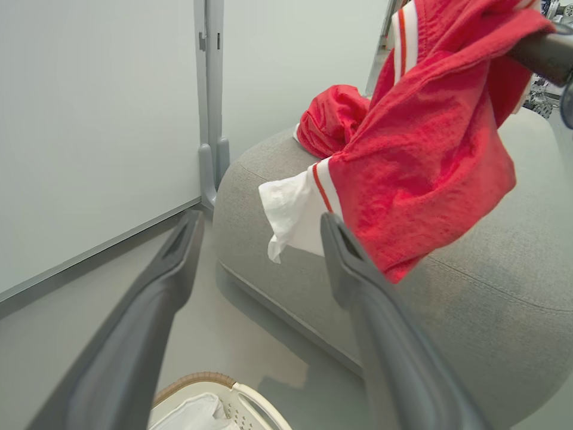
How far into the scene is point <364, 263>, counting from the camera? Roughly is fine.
About 3 in.
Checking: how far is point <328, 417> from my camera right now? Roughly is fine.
About 20 in.
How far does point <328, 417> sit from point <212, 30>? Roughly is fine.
About 33 in.
